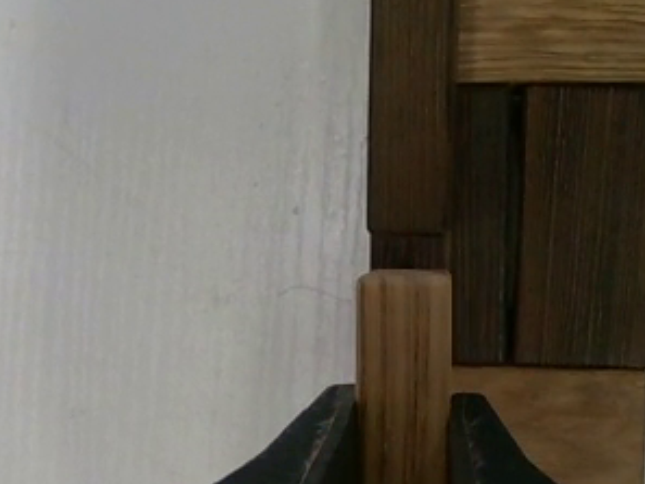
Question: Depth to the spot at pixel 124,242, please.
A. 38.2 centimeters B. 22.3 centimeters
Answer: B. 22.3 centimeters

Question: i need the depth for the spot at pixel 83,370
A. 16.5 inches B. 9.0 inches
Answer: B. 9.0 inches

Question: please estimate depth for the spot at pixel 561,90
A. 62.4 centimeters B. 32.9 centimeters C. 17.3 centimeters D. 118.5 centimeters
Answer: C. 17.3 centimeters

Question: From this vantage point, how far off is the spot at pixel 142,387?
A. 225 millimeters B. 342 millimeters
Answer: A. 225 millimeters

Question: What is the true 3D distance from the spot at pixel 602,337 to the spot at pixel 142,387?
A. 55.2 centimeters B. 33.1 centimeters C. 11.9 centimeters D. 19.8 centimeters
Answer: C. 11.9 centimeters

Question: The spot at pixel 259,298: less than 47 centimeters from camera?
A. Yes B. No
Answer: A. Yes

